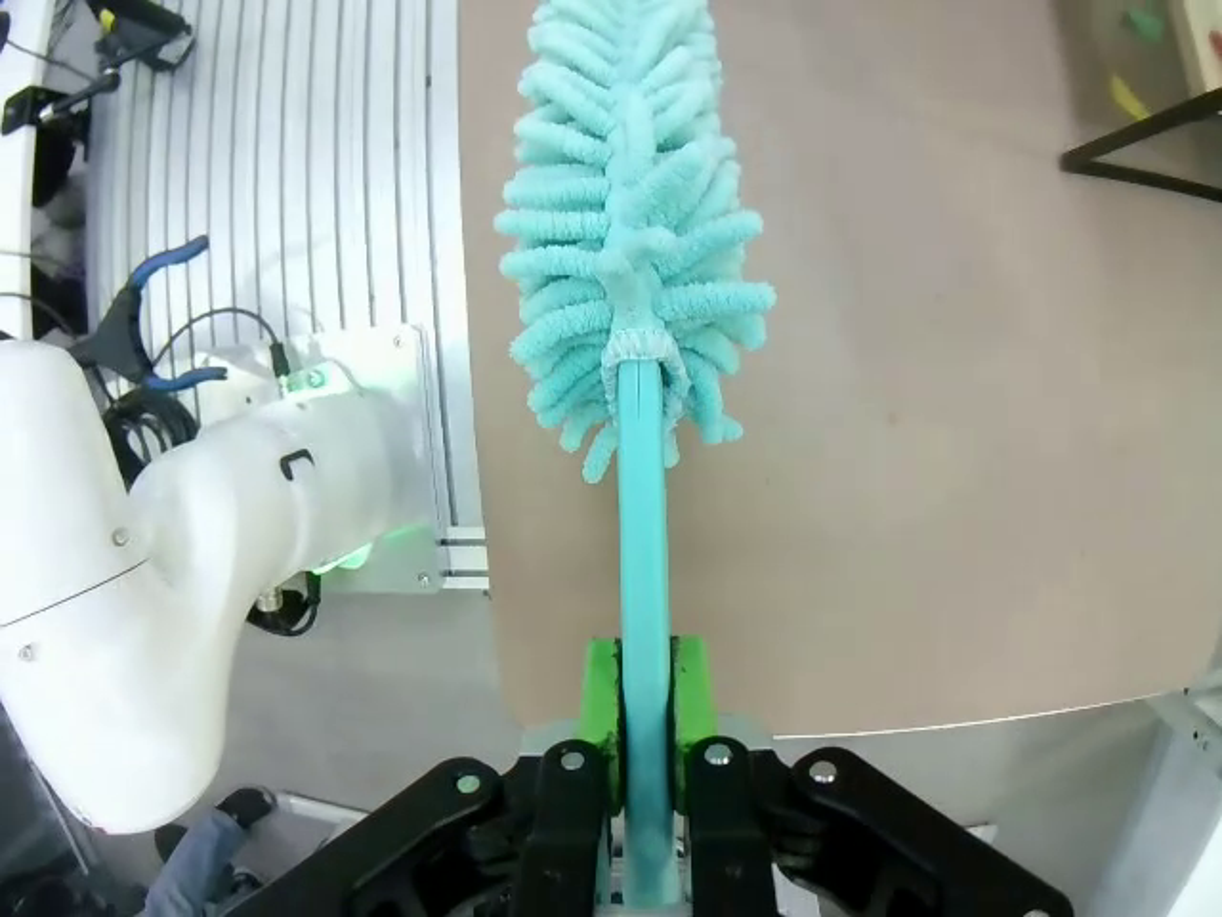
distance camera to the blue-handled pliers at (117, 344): 46.5 cm
